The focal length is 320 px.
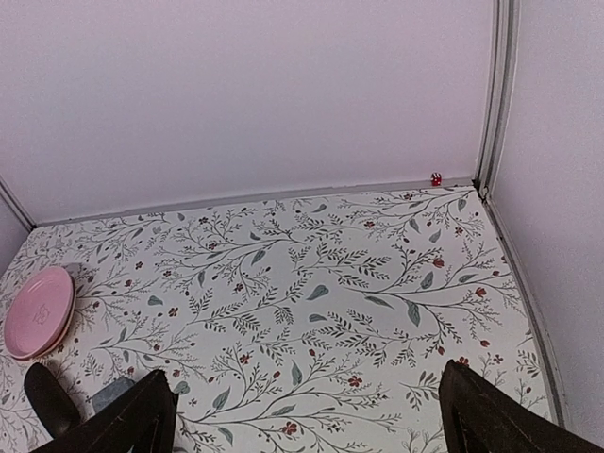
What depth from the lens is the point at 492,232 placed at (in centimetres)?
44.3

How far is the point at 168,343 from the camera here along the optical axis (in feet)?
1.319

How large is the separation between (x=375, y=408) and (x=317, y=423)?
64 millimetres

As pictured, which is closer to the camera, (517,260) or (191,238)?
(517,260)

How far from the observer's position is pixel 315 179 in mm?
593

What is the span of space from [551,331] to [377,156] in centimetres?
39.6

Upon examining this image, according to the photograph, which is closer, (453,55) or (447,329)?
(447,329)

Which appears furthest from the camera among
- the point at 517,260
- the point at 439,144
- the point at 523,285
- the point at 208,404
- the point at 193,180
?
the point at 193,180

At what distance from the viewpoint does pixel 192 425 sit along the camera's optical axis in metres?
0.315

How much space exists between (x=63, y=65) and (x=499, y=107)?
75.9 cm

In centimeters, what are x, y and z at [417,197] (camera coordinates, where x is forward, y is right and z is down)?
(52.5, 19.4, -4.5)

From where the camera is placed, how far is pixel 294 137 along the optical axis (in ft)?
1.747

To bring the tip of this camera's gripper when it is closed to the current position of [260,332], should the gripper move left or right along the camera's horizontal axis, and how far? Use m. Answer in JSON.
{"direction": "left", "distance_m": 0.058}

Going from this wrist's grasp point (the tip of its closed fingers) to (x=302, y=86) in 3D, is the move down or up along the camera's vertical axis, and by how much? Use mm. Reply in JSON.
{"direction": "up", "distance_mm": 264}

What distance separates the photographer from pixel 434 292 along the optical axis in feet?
1.290

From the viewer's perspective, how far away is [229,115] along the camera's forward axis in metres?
0.506

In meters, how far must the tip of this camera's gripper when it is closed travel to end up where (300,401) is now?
0.274

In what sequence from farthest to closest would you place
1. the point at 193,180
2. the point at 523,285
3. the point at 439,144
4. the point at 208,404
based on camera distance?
the point at 193,180
the point at 439,144
the point at 523,285
the point at 208,404

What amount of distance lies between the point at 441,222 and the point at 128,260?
1.806ft

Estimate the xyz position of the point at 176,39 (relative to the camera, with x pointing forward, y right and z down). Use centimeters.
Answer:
(41.0, -19.4, -28.3)

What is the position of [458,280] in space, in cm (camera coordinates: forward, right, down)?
(39.7, 20.9, 7.6)

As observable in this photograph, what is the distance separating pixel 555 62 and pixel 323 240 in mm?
415

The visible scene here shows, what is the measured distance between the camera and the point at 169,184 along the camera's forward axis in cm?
61.4

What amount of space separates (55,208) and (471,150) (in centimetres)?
98.4

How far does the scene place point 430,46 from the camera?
40.2 centimetres

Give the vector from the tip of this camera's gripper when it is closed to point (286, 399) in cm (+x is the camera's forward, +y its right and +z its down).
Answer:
(23.5, -2.1, 14.6)

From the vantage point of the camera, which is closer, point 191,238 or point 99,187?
point 191,238
